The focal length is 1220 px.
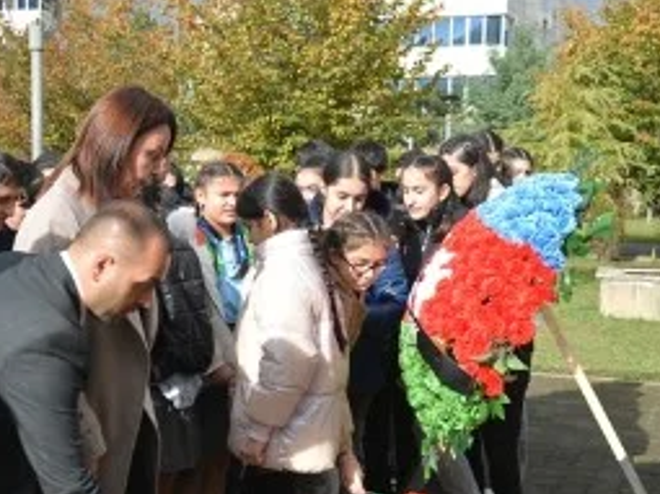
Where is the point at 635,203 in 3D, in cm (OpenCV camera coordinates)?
(589, -84, 2417)

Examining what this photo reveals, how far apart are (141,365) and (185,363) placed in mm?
939

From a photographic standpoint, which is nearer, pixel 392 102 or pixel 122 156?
pixel 122 156

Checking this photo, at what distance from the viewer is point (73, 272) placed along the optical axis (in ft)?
9.70

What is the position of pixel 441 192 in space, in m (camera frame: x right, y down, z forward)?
(0.57, -0.28, 6.39)

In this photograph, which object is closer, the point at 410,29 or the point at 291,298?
the point at 291,298

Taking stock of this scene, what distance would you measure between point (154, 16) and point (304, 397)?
20.7 meters

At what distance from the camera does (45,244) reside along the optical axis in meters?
3.77

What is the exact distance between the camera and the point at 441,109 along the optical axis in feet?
93.6

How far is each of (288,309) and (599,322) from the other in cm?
1073

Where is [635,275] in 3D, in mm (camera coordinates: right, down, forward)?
(3628, 347, 14863)

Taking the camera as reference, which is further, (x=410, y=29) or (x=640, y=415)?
(x=410, y=29)

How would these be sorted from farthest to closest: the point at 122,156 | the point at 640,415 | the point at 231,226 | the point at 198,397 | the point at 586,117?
the point at 586,117 > the point at 640,415 > the point at 231,226 > the point at 198,397 > the point at 122,156

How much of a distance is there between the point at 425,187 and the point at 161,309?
2241mm

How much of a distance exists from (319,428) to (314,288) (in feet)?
1.68

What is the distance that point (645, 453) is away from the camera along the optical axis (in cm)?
818

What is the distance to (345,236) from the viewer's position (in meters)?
4.74

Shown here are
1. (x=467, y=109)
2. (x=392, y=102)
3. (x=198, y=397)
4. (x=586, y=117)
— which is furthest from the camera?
(x=467, y=109)

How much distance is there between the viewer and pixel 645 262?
2037cm

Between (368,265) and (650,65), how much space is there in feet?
59.9

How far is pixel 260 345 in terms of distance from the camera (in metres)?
4.38

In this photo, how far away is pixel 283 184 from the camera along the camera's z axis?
533 cm

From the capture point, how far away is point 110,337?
3497mm
